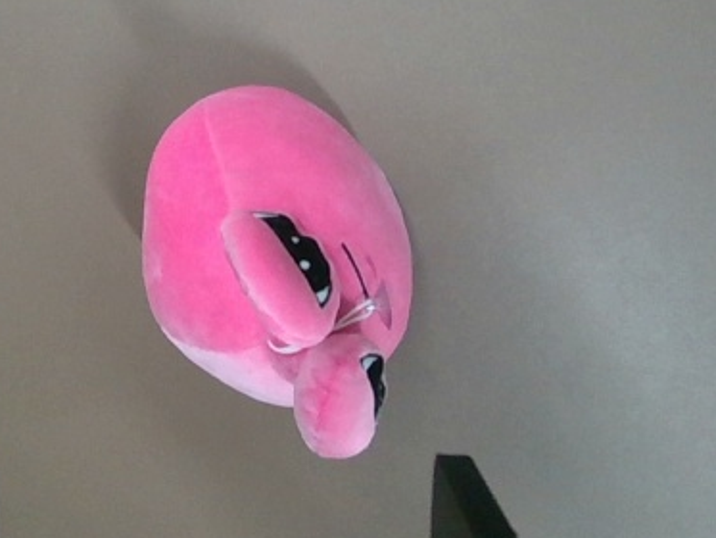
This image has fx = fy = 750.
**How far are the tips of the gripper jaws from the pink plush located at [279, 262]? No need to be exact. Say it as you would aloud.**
Fifteen centimetres.

